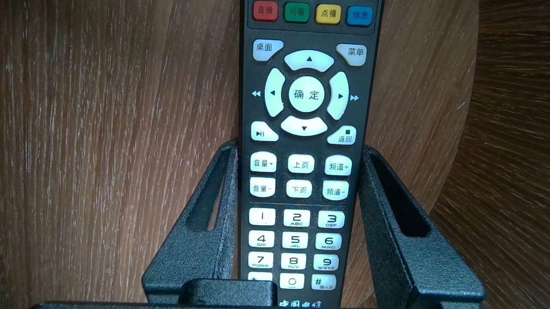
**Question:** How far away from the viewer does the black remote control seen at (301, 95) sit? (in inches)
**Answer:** 4.1

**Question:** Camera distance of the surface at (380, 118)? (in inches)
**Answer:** 5.6

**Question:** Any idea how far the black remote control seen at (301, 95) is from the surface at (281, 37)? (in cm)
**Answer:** 2.2

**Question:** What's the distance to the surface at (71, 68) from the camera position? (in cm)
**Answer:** 11.6

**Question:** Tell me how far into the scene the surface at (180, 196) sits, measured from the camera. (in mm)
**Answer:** 143

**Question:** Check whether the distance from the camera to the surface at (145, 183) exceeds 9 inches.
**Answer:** Nope.

